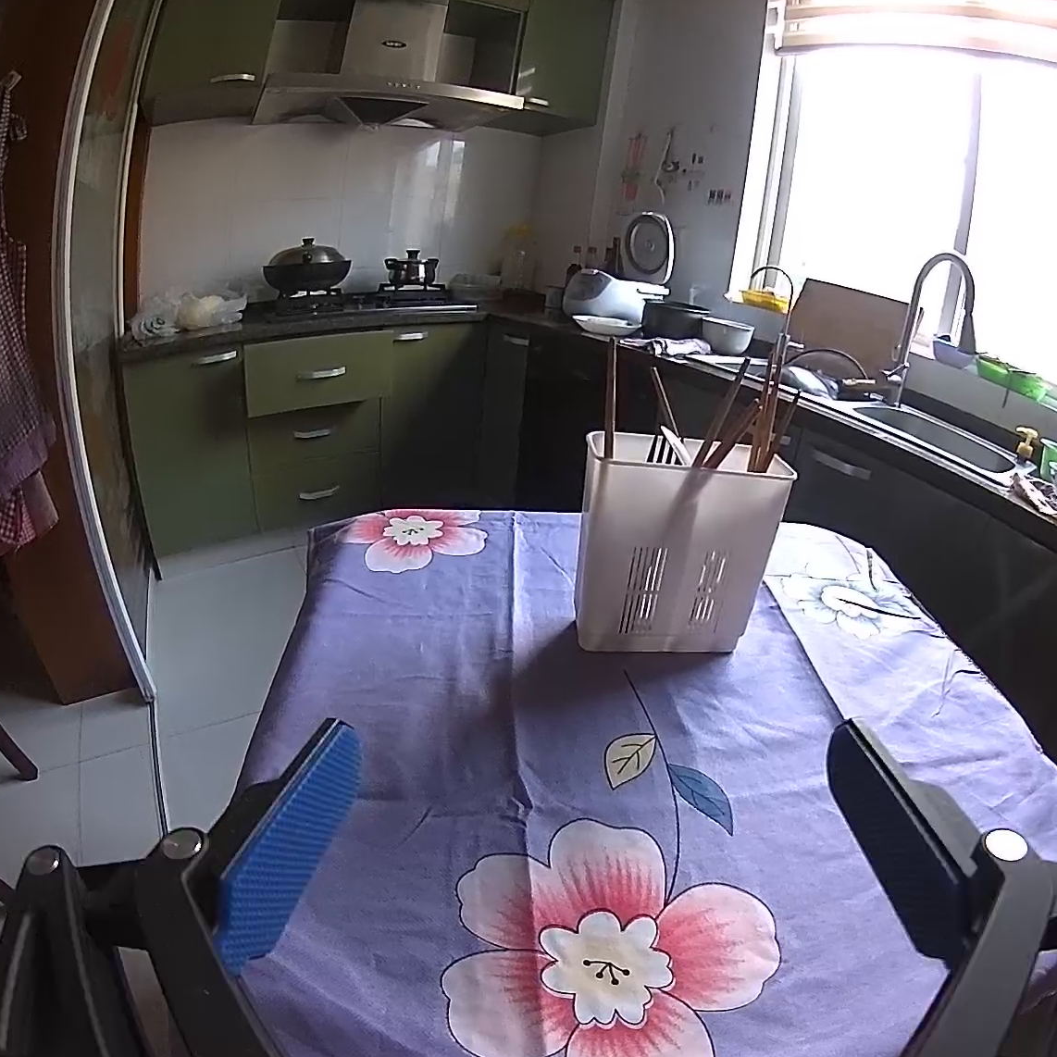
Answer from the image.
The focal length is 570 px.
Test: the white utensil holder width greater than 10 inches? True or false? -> False
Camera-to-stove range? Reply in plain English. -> It's about 74.4 inches away.
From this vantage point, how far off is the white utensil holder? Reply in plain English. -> Around 15.6 inches.
